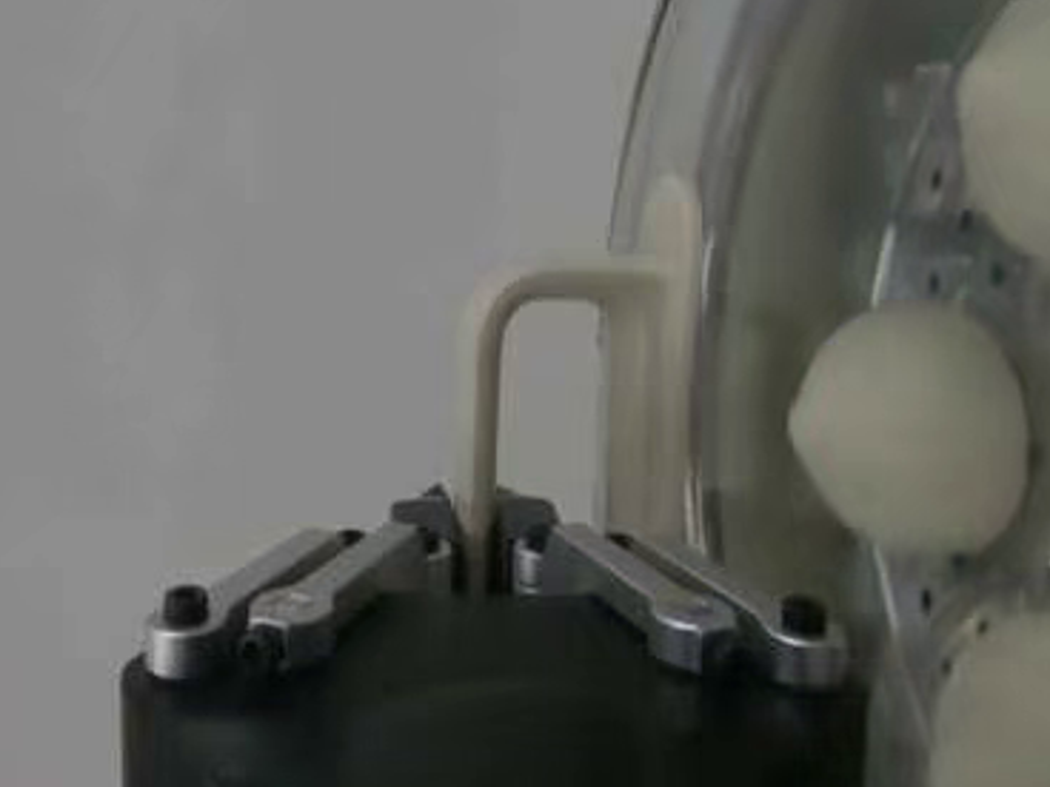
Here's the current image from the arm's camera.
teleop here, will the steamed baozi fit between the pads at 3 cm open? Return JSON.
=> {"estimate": false}
